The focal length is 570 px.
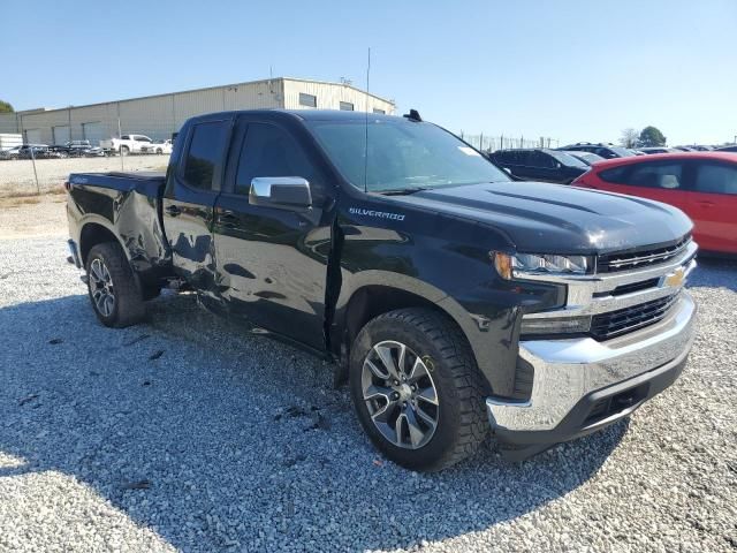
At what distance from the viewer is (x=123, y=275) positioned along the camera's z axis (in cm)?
526

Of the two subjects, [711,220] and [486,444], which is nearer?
[486,444]

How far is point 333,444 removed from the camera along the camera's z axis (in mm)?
3330

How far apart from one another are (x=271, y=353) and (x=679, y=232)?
3108 mm

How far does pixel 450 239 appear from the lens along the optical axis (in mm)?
2727

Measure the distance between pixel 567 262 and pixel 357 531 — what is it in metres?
1.53

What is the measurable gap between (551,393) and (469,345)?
0.45 m

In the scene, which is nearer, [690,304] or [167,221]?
[690,304]

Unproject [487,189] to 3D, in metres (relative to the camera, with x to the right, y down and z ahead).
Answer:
(0.73, -0.53, 3.53)

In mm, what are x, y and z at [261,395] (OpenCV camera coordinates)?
(-738, 826, 3979)

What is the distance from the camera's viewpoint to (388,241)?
117 inches

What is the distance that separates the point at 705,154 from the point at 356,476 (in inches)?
289

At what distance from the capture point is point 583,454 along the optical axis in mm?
3225

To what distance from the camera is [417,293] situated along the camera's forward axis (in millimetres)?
2859

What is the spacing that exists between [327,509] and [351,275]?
3.97 ft

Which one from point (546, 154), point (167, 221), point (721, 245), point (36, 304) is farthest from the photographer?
point (546, 154)

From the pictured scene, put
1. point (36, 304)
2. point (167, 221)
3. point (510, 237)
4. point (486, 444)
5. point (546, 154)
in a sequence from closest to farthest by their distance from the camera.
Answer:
point (510, 237) < point (486, 444) < point (167, 221) < point (36, 304) < point (546, 154)

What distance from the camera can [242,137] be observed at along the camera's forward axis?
4105 mm

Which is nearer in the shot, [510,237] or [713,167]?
[510,237]

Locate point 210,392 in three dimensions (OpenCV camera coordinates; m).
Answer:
(-1.12, 0.82, 4.05)

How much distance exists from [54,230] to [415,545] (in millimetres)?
12159

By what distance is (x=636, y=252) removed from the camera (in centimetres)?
271

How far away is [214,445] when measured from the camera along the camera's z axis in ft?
11.0
